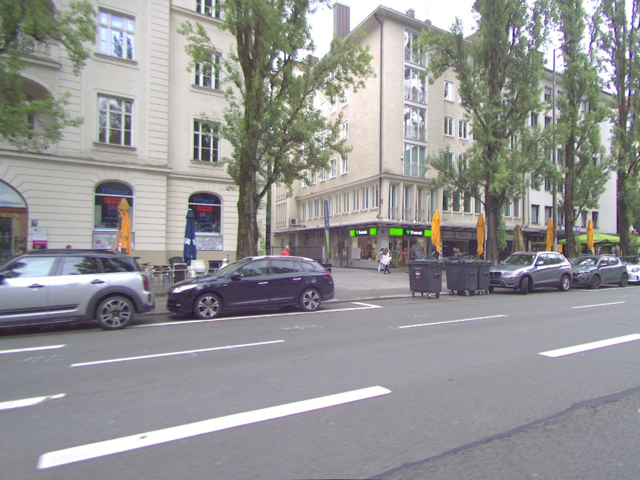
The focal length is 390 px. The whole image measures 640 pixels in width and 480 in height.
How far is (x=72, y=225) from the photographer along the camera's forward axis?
1842 centimetres

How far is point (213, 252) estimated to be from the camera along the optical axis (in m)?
22.6

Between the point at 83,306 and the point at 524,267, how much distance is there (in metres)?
14.7

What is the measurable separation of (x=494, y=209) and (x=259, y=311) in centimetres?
1716

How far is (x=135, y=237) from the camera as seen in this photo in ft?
64.3

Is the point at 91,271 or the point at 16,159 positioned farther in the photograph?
the point at 16,159

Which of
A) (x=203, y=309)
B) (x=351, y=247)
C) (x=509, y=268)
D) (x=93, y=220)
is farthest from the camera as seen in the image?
(x=351, y=247)

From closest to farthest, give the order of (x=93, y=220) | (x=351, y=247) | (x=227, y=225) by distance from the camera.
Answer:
(x=93, y=220), (x=227, y=225), (x=351, y=247)

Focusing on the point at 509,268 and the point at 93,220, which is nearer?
the point at 509,268

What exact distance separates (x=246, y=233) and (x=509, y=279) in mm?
10480

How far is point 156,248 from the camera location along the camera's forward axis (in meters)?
20.0

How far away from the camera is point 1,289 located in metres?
7.52

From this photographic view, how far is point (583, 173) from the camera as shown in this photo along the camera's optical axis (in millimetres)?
26833

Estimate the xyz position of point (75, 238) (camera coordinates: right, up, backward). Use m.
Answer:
(-11.04, 0.08, -18.48)

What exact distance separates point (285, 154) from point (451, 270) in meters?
7.70

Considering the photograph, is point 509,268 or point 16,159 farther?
point 16,159

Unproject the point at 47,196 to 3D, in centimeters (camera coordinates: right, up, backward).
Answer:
(-1197, 184, -1803)

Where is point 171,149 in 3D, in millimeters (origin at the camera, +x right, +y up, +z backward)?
(-7967, 4697, -21722)

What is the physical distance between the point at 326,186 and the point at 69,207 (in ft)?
65.9

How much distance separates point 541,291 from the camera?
14.3 meters

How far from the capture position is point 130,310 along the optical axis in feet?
27.8

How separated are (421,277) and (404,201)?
16.6 meters

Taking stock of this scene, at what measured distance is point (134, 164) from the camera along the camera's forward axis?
1946cm
